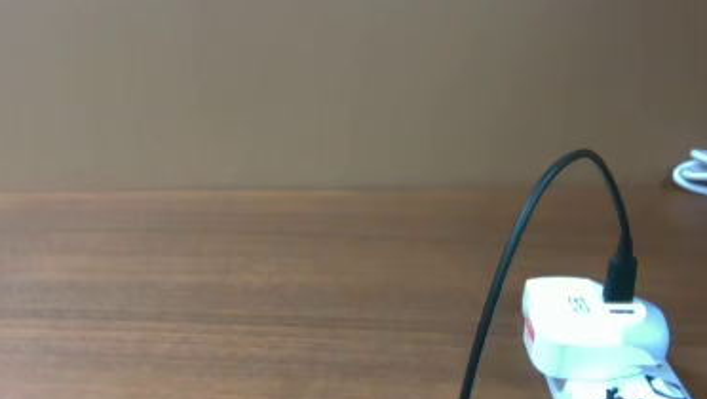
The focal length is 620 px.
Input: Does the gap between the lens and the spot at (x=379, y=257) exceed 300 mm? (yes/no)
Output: Yes
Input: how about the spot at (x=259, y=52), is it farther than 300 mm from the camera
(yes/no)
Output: Yes
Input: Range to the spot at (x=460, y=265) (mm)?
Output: Close to 494 mm.
